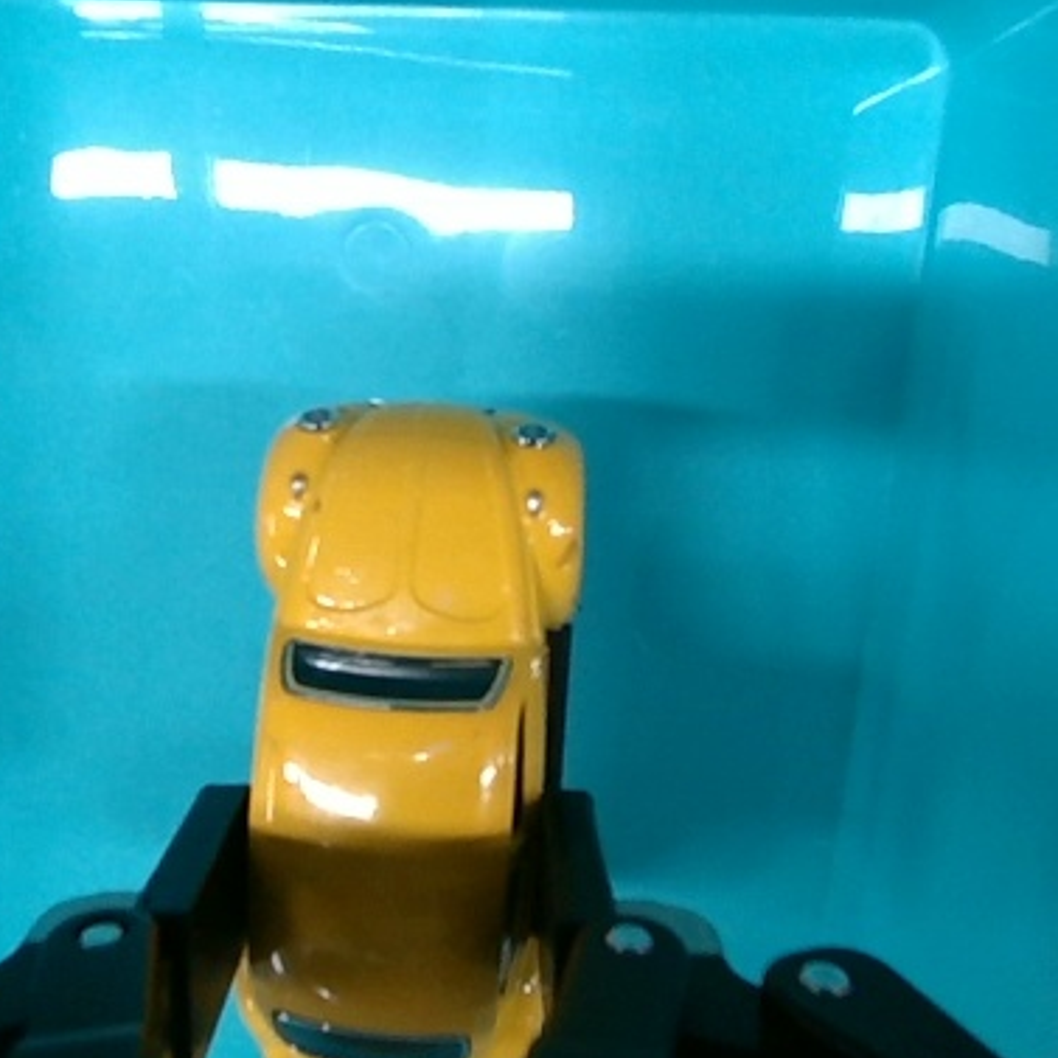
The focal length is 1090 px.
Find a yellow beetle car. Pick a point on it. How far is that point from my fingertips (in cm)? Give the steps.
Where the fingertips would meet: pixel (392, 889), depth: about 16.4 cm
Yellow beetle car: pixel (416, 523), depth: about 14.7 cm
Ahead = object depth - fingertip depth = 14.7 - 16.4 = -1.7 cm
Right of the fingertips: about 0.4 cm
Down from the fingertips: about -5.6 cm
Distance = sqrt(ahead^2 + right^2 + down^2) = sqrt((-1.7)^2 + 0.4^2 + (-5.6)^2) = 5.9 cm
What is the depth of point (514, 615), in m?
0.144
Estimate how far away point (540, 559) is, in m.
0.150
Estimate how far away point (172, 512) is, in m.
0.241
